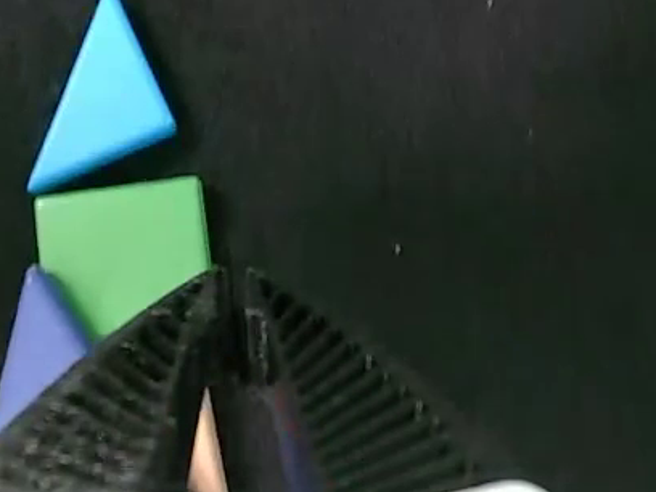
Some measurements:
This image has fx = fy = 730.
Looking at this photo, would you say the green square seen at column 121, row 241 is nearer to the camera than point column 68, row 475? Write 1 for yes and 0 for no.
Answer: 0
